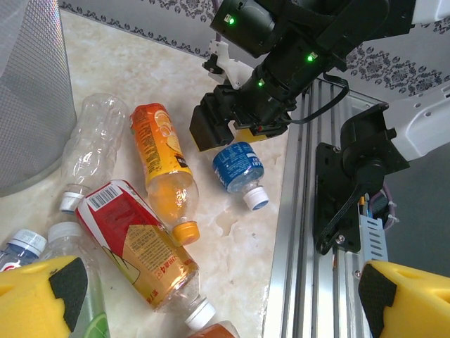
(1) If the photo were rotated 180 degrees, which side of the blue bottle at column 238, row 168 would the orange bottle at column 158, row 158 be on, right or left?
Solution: right
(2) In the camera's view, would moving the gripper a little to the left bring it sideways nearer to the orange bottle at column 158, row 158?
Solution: yes
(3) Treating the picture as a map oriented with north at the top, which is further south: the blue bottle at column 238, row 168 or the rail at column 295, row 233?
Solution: the rail
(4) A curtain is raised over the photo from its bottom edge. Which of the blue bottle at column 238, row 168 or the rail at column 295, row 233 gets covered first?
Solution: the rail
